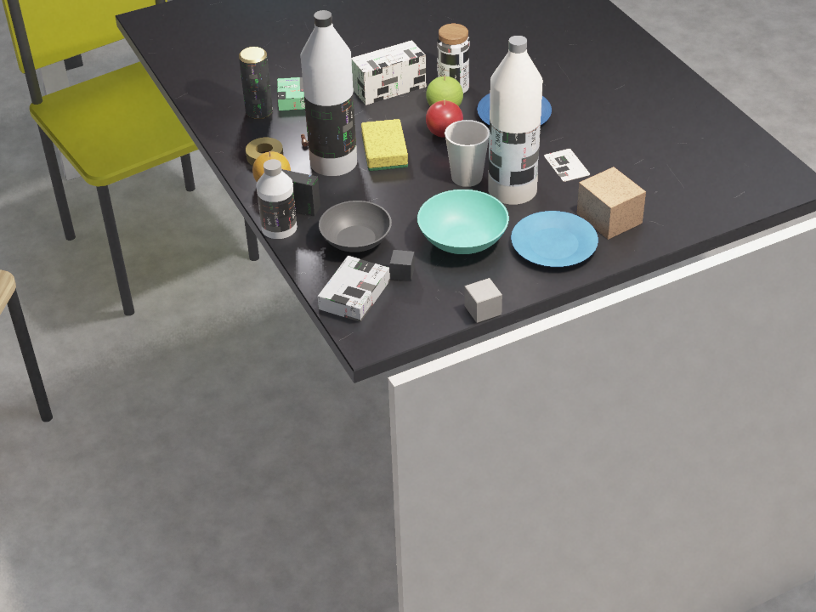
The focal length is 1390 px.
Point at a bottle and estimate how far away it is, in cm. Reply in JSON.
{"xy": [329, 99], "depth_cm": 243.5}
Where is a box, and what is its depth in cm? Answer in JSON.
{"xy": [388, 72], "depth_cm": 268.8}
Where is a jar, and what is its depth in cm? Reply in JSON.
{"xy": [454, 53], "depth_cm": 265.6}
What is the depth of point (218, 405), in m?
3.43
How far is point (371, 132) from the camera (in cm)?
259.3
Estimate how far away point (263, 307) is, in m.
3.69
